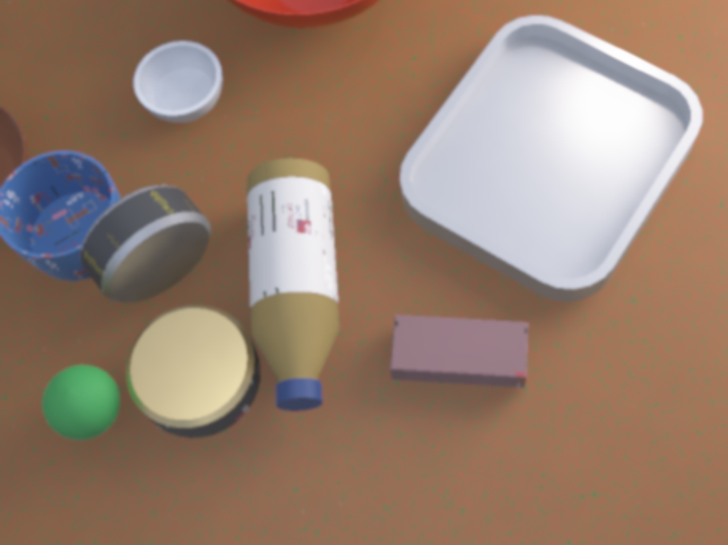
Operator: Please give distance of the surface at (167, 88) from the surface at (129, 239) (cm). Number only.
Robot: 18.5
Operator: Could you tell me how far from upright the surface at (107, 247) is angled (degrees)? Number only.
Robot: 57
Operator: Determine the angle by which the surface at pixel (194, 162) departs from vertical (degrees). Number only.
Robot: 90
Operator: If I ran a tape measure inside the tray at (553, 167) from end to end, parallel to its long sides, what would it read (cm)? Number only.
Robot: 18.0
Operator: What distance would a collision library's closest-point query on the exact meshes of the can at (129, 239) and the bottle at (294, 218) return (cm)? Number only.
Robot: 2.6
